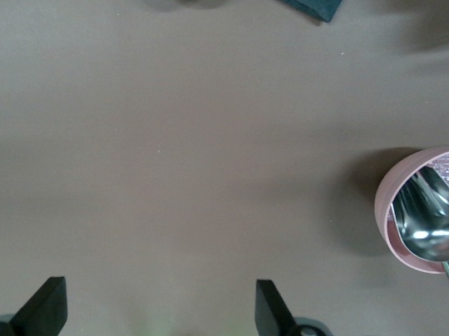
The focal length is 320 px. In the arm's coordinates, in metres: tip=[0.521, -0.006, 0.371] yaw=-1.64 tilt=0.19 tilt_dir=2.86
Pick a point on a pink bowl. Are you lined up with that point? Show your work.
Pink bowl: pixel (403, 170)
Where the gripper would land: (184, 138)
Error right in the image: about 0.320 m
Error up in the image: about -0.035 m
Image right, in the arm's axes = (cos(yaw), sin(yaw)) = (cos(-1.64), sin(-1.64)) = (-0.069, -0.998)
Image up, in the arm's axes = (-sin(yaw), cos(yaw)) = (0.998, -0.069)
Move = error right * image right + error up * image up = 0.320 * (-0.069, -0.998) + (-0.035) * (0.998, -0.069) = (-0.057, -0.317) m
Target = tip + move = (0.521, -0.006) + (-0.057, -0.317) = (0.464, -0.323) m
Distance to move = sqrt((-0.057)^2 + (-0.317)^2) = 0.322 m
Lined up (within 0.02 m)? 0.322 >= 0.02, so no
